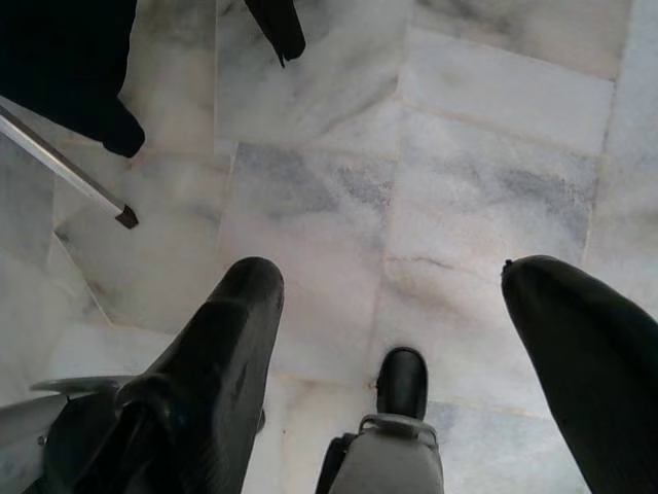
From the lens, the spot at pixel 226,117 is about 70.3 cm away.
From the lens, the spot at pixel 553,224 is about 60.4 cm away.
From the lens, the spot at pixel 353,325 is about 63.7 cm away.
